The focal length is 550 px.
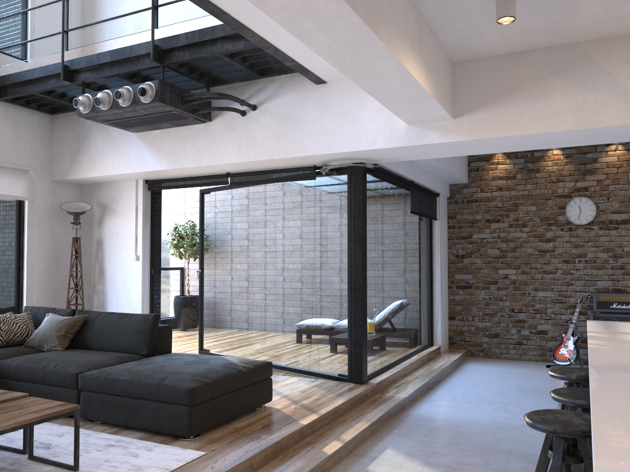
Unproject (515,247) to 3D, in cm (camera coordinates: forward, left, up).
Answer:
(736, -271, -5)

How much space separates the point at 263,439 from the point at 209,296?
134 inches

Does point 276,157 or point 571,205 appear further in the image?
point 571,205

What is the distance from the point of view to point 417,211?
6503 mm

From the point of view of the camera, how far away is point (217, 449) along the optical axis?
129 inches

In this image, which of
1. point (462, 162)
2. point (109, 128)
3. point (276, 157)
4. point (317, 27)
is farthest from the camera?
point (462, 162)

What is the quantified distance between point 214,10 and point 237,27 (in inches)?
10.8

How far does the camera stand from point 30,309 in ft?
17.1

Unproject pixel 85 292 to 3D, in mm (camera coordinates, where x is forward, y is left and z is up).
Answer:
(6454, 2711, -567)

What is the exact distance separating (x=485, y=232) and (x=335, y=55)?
206 inches

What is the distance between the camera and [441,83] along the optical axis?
385 cm

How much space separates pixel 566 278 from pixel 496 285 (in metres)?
0.88

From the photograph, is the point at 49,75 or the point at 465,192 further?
the point at 465,192

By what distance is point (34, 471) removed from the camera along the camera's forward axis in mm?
2917

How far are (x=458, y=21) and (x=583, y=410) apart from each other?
243 centimetres

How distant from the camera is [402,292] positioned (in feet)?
20.5

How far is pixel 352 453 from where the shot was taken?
12.4ft

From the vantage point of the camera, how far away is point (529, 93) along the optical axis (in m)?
3.96

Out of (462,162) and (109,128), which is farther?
(462,162)

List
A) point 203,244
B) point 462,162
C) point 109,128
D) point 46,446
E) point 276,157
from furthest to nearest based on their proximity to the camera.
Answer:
point 462,162, point 203,244, point 109,128, point 276,157, point 46,446

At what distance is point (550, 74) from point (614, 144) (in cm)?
364

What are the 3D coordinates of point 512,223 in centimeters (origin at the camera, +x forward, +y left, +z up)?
(739, -268, 28)

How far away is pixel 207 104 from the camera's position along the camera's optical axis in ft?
16.9
